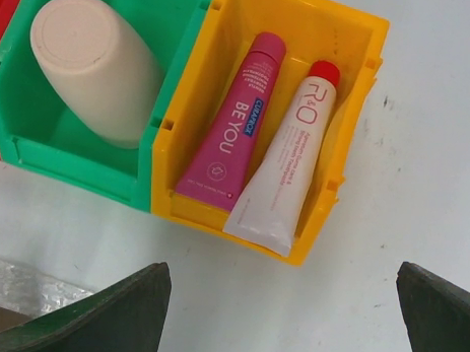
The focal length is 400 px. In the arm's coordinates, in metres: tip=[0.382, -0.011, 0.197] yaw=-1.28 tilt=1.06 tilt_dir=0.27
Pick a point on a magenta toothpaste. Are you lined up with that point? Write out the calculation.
Magenta toothpaste: at (212, 181)
Going straight down, the gripper lands at: (274, 284)
Error right in the picture ≈ -0.045 m
Error up in the picture ≈ 0.072 m
Picture right, in the arm's axes = (cos(yaw), sin(yaw)) = (cos(-1.28), sin(-1.28)) = (0.287, -0.958)
Picture up, in the arm's axes = (-sin(yaw), cos(yaw)) = (0.958, 0.287)
Move = error right · picture right + error up · picture up = -0.045 · (0.287, -0.958) + 0.072 · (0.958, 0.287) = (0.056, 0.064) m
New position = tip + move = (0.382, -0.011) + (0.056, 0.064) = (0.438, 0.053) m
Distance to move = √(0.056² + 0.064²) = 0.085 m
Lined up (within 0.02 m)? 0.085 ≥ 0.02, so no
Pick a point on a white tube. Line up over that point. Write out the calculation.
White tube: at (264, 218)
Going straight down, the gripper lands at: (274, 284)
Error right in the picture ≈ -0.008 m
Error up in the picture ≈ 0.044 m
Picture right, in the arm's axes = (cos(yaw), sin(yaw)) = (cos(-1.28), sin(-1.28)) = (0.287, -0.958)
Picture up, in the arm's axes = (-sin(yaw), cos(yaw)) = (0.958, 0.287)
Move = error right · picture right + error up · picture up = -0.008 · (0.287, -0.958) + 0.044 · (0.958, 0.287) = (0.040, 0.020) m
New position = tip + move = (0.382, -0.011) + (0.040, 0.020) = (0.422, 0.009) m
Distance to move = √(0.040² + 0.020²) = 0.045 m
Lined up already (within 0.02 m)? 0.045 ≥ 0.02, so no
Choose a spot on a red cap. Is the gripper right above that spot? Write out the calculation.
Red cap: at (323, 69)
Going straight down, the gripper lands at: (274, 284)
Error right in the picture ≈ 0.038 m
Error up in the picture ≈ 0.168 m
Picture right, in the arm's axes = (cos(yaw), sin(yaw)) = (cos(-1.28), sin(-1.28)) = (0.287, -0.958)
Picture up, in the arm's axes = (-sin(yaw), cos(yaw)) = (0.958, 0.287)
Move = error right · picture right + error up · picture up = 0.038 · (0.287, -0.958) + 0.168 · (0.958, 0.287) = (0.172, 0.012) m
New position = tip + move = (0.382, -0.011) + (0.172, 0.012) = (0.554, 0.001) m
Distance to move = √(0.172² + 0.012²) = 0.172 m
Lined up (within 0.02 m)? 0.172 ≥ 0.02, so no
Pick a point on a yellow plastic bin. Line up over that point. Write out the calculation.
Yellow plastic bin: at (318, 28)
Going straight down, the gripper lands at: (274, 284)
Error right in the picture ≈ 0.030 m
Error up in the picture ≈ 0.184 m
Picture right, in the arm's axes = (cos(yaw), sin(yaw)) = (cos(-1.28), sin(-1.28)) = (0.287, -0.958)
Picture up, in the arm's axes = (-sin(yaw), cos(yaw)) = (0.958, 0.287)
Move = error right · picture right + error up · picture up = 0.030 · (0.287, -0.958) + 0.184 · (0.958, 0.287) = (0.185, 0.024) m
New position = tip + move = (0.382, -0.011) + (0.185, 0.024) = (0.567, 0.013) m
Distance to move = √(0.185² + 0.024²) = 0.187 m
Lined up already (within 0.02 m)? 0.187 ≥ 0.02, so no
